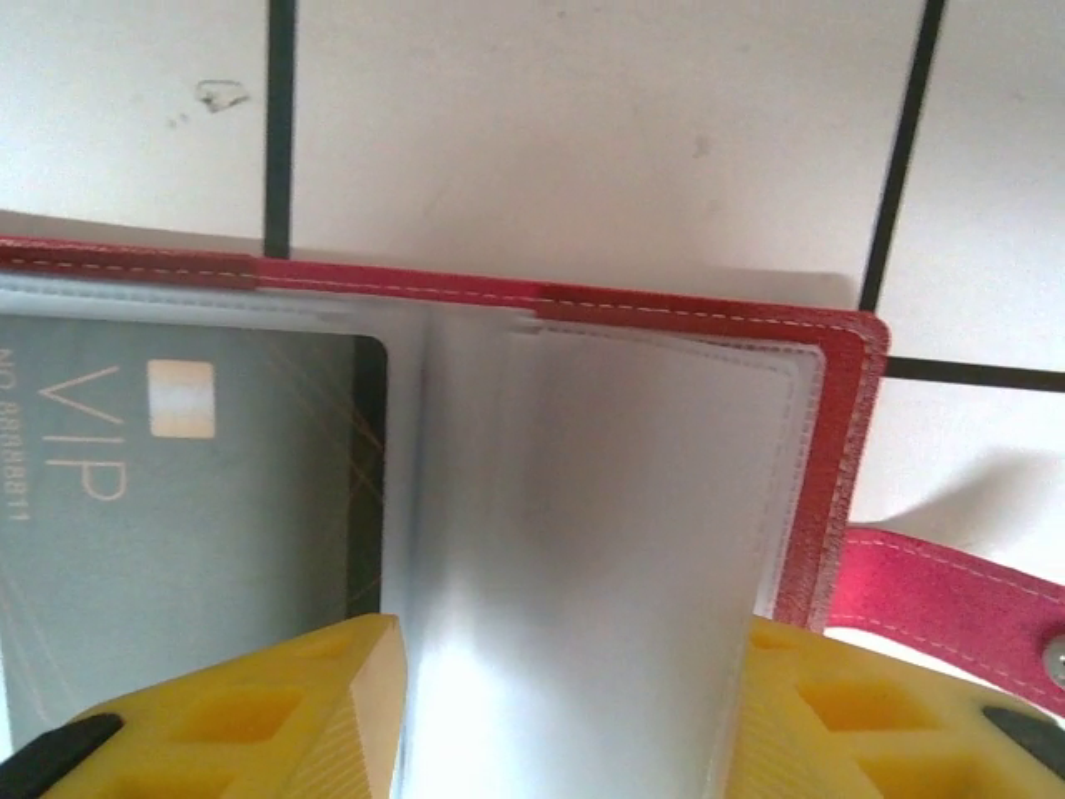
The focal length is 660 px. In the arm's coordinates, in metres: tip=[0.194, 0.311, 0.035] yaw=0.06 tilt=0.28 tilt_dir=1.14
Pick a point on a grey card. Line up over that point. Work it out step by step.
Grey card: at (183, 485)
Going straight down, the gripper lands at: (533, 599)
Offset right in the picture: about -0.052 m
Offset up in the picture: about 0.023 m
Picture right, in the arm's axes = (cos(yaw), sin(yaw)) = (cos(0.06), sin(0.06)) = (0.998, 0.060)
Picture up, in the arm's axes = (-sin(yaw), cos(yaw)) = (-0.060, 0.998)
Move = offset right * picture right + offset up * picture up = -0.052 * (0.998, 0.060) + 0.023 * (-0.060, 0.998) = (-0.053, 0.020) m
Goal = tip + move = (0.194, 0.311) + (-0.053, 0.020) = (0.141, 0.331) m
Length of the move = sqrt((-0.053)^2 + 0.020^2) = 0.057 m
Already lined up (within 0.02 m)? 0.057 >= 0.02, so no
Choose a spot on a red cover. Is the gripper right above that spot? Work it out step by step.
Red cover: at (699, 310)
Going straight down, the gripper lands at: (533, 599)
Offset right in the picture: about 0.028 m
Offset up in the picture: about 0.045 m
Picture right, in the arm's axes = (cos(yaw), sin(yaw)) = (cos(0.06), sin(0.06)) = (0.998, 0.060)
Picture up, in the arm's axes = (-sin(yaw), cos(yaw)) = (-0.060, 0.998)
Move = offset right * picture right + offset up * picture up = 0.028 * (0.998, 0.060) + 0.045 * (-0.060, 0.998) = (0.025, 0.047) m
Goal = tip + move = (0.194, 0.311) + (0.025, 0.047) = (0.219, 0.358) m
Length of the move = sqrt(0.025^2 + 0.047^2) = 0.053 m
Lined up (within 0.02 m)? 0.053 >= 0.02, so no
